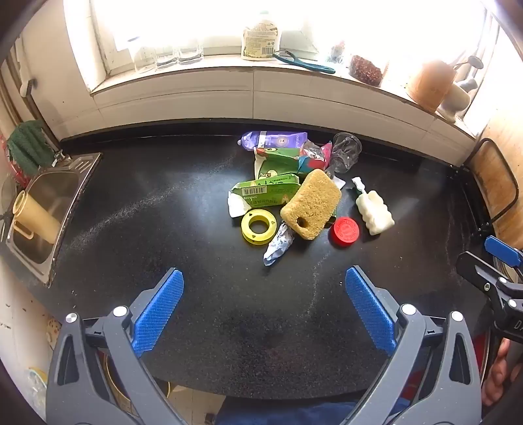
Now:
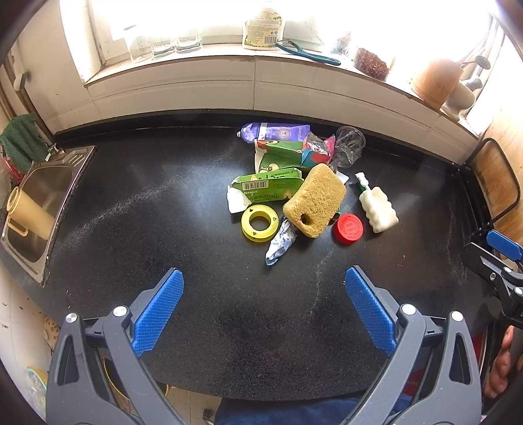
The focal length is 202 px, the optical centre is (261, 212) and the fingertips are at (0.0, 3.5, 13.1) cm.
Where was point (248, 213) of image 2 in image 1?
[247, 217]
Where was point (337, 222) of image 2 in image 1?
[334, 225]
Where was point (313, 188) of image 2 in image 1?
[308, 192]
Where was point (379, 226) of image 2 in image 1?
[374, 228]
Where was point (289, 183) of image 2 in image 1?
[287, 188]
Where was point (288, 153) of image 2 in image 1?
[285, 160]
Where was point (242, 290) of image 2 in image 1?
[241, 291]
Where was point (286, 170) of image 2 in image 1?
[284, 176]
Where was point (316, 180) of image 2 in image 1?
[311, 185]
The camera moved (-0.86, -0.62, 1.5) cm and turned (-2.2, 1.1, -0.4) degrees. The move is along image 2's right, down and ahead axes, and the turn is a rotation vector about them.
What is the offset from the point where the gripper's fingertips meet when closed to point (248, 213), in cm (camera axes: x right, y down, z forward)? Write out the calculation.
In image 1: (247, 217)
Lens distortion: small
Without the rotation = (247, 217) rotated by (2.2, -1.1, 0.4) degrees = (243, 209)
Disparity in x = 243 - 248 = -5 px, too small to triangulate
Estimated depth: about 31.0 cm
Right of the camera = (x - centre x) * depth / focal length = (248 - 261) * 31.0 / 202 = -2.0 cm
Down from the camera = (y - centre y) * depth / focal length = (213 - 212) * 31.0 / 202 = 0.2 cm
Offset = (right, down, depth) - fingertips = (-2.0, 0.2, 31.0) - (0.0, 3.5, 13.1) = (-2.0, -3.3, 17.9) cm
Between the fingers? no
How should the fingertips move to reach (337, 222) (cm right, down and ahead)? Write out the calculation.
In image 1: (334, 225)
Lens distortion: small
Without the rotation = (334, 225) rotated by (2.2, -1.1, 0.4) degrees = (329, 218)
Disparity in x = 329 - 337 = -8 px, too small to triangulate
Estimated depth: about 31.4 cm
Right of the camera: about 12.4 cm
Down from the camera: about 1.7 cm
Offset = (right, down, depth) - fingertips = (12.4, 1.7, 31.4) - (0.0, 3.5, 13.1) = (12.4, -1.8, 18.3) cm
Between the fingers? no
